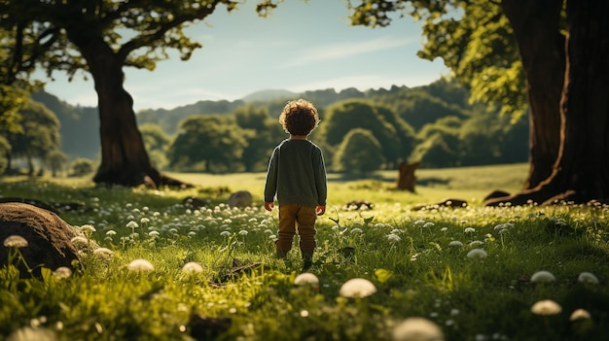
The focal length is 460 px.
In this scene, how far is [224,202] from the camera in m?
17.3

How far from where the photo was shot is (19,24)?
20.3 m

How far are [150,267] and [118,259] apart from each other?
2.31 m

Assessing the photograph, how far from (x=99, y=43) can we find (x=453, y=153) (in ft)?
209

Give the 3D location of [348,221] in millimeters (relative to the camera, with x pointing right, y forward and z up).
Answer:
(959, 9938, -1096)

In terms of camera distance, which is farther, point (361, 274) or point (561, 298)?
point (361, 274)

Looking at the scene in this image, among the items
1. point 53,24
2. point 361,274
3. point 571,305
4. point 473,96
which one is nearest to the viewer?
point 571,305

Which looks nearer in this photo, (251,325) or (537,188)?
(251,325)

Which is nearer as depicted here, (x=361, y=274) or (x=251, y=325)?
(x=251, y=325)

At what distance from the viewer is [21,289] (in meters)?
4.63

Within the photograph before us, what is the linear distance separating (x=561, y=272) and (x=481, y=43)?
21857 mm

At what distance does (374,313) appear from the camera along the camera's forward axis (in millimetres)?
4137

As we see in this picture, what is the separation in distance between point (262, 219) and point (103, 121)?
16.4 m

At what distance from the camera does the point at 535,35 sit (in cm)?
1526

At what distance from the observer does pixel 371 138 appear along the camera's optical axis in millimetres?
72375

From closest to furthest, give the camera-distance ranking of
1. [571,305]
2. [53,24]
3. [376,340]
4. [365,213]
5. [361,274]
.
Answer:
[376,340]
[571,305]
[361,274]
[365,213]
[53,24]

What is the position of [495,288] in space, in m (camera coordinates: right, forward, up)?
(2.03, 4.88, -1.25)

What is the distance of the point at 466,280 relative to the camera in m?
4.82

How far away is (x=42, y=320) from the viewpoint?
3.43 m

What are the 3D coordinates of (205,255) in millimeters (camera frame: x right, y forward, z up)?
(-1459, 6773, -1250)

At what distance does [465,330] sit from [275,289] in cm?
190

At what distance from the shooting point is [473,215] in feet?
34.5

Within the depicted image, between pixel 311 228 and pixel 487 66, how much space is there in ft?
78.5
